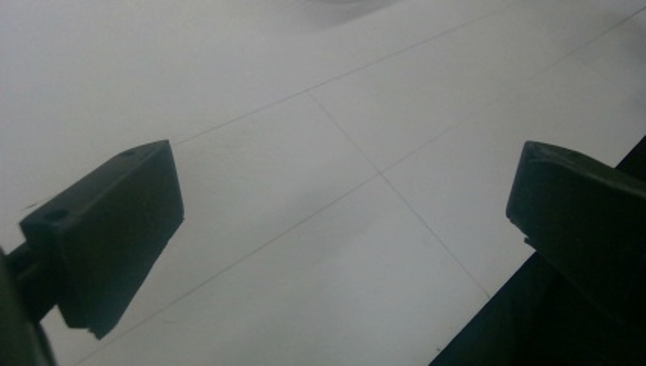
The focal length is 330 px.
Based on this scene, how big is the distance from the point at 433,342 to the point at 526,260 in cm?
9.4

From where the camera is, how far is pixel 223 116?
0.244 metres

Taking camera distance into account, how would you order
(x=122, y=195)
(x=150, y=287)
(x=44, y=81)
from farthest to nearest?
(x=44, y=81) > (x=150, y=287) > (x=122, y=195)

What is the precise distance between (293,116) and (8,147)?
0.597 ft

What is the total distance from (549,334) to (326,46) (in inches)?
10.93

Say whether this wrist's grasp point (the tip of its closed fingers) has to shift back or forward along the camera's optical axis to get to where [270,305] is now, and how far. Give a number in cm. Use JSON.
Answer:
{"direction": "forward", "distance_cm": 7.6}

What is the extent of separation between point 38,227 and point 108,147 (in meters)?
0.193

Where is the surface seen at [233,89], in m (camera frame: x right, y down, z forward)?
(-0.070, -0.074, 0.259)

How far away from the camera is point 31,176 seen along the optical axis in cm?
19.7

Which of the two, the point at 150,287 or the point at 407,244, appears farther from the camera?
the point at 407,244

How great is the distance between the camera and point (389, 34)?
32.9 cm

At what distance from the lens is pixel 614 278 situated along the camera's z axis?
0.214ft

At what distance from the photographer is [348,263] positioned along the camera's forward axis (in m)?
0.204

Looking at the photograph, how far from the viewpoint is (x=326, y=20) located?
323 mm

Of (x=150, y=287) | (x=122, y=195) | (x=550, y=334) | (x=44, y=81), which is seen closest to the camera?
(x=122, y=195)

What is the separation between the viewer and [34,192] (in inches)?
7.57

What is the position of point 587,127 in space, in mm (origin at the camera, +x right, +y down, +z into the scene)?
(249, -53, 309)

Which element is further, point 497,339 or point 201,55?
point 201,55

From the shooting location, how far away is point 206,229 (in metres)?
0.200

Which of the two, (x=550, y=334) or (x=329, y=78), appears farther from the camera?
(x=329, y=78)

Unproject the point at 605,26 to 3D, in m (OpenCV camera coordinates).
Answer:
(0.355, -0.197, 0.413)

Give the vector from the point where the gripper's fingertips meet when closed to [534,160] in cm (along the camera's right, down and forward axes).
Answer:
(4.7, -0.1, -2.7)

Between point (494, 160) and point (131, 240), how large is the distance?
0.271 m

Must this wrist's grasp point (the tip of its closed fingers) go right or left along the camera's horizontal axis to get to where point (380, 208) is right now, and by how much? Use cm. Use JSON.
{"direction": "right", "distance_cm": 3.4}

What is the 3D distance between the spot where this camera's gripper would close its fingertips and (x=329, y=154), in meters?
0.136

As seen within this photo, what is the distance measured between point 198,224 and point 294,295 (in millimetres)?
72

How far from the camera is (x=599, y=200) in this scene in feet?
0.219
